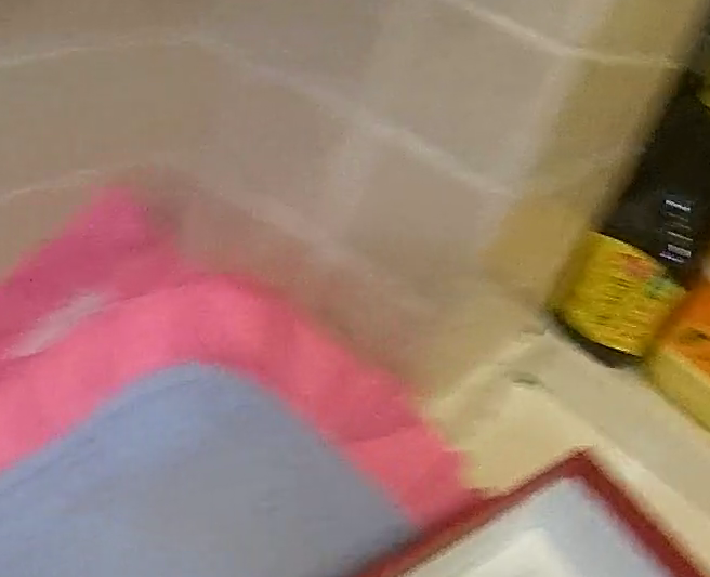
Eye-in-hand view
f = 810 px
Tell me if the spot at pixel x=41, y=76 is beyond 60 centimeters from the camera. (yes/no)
No.
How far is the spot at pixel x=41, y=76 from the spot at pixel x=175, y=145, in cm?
Roughly 11.8 centimeters.
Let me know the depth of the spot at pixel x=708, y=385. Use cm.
Roughly 59.7 centimeters.
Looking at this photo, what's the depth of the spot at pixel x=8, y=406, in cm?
Roughly 37.6 centimeters.
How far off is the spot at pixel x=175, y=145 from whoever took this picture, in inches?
Roughly 18.3 inches.
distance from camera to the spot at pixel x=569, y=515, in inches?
Roughly 16.3 inches.
